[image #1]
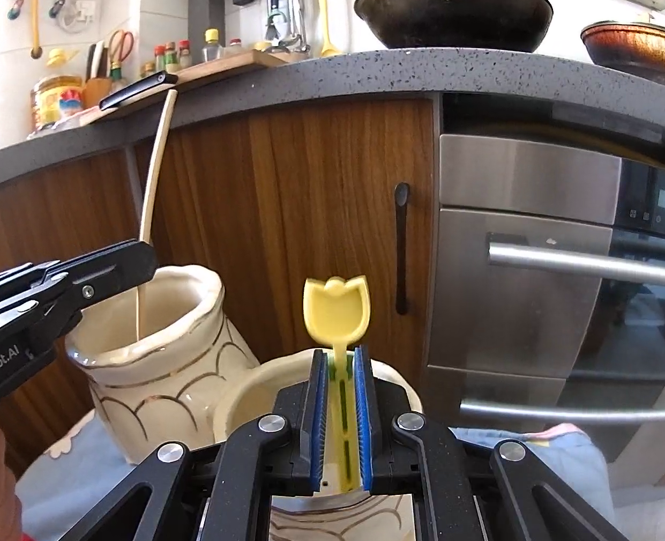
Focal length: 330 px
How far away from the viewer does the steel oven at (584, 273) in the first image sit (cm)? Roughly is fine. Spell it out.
Twenty-five centimetres.
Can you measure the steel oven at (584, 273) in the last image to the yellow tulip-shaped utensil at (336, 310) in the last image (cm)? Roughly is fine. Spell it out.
Twenty-seven centimetres.
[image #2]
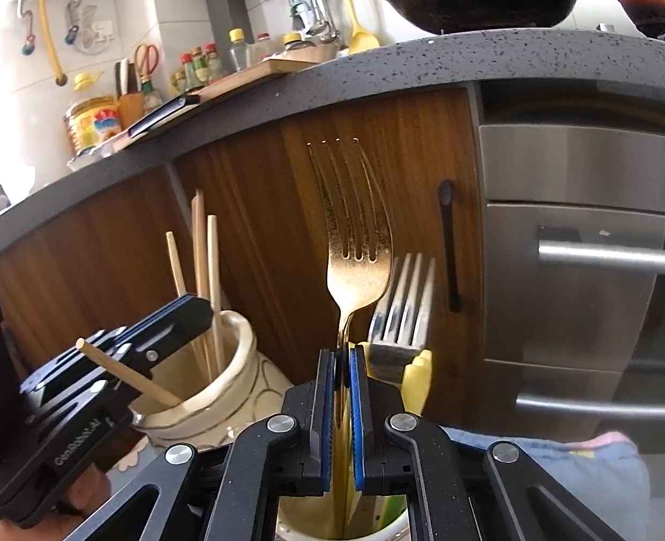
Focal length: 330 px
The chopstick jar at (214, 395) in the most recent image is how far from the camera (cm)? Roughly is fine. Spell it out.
Twelve centimetres.
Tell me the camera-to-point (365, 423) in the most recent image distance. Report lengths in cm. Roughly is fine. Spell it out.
Eight centimetres.
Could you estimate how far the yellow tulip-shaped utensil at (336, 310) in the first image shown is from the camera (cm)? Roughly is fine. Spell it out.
Thirteen centimetres.
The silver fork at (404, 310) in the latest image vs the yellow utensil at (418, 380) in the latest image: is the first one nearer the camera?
No.
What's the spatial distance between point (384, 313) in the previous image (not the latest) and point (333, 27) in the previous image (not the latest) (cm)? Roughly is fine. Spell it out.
Eighty-two centimetres.
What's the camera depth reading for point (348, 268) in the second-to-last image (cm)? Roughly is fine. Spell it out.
Forty centimetres.
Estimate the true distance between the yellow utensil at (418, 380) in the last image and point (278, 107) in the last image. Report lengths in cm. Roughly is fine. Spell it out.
Thirty-one centimetres.
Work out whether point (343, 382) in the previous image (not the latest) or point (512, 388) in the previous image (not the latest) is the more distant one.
Point (512, 388) in the previous image (not the latest).
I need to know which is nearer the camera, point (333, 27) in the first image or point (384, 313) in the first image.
Point (384, 313) in the first image.
